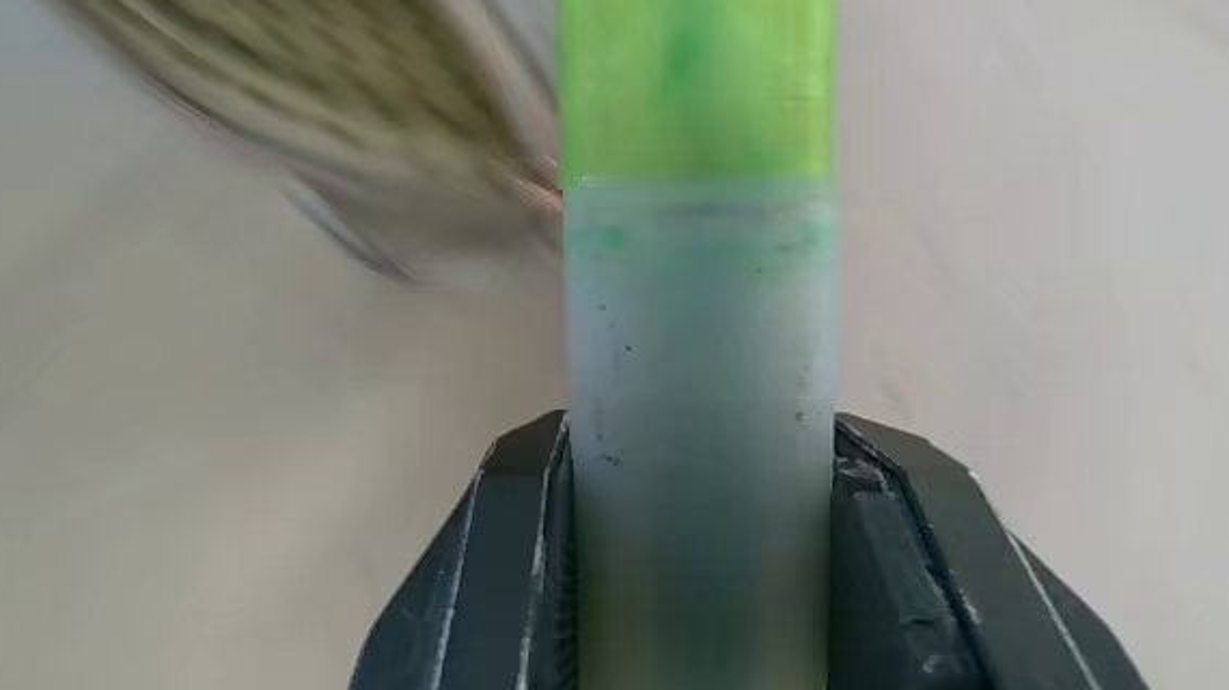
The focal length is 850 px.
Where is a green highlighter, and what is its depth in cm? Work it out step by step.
Position in the image: (693, 169)
Edge pixels: (570, 362), (833, 361)
Size in pixels = √((833 − 570)² + (362 − 361)²) = 263 px
Real size ≈ 2.4 cm
Depth = focal length × real size / size in pixels = 850 × 2.4 / 263 = 7.8 cm
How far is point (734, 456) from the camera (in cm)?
7.4
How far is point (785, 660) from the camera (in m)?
0.08
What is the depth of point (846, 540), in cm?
7.4
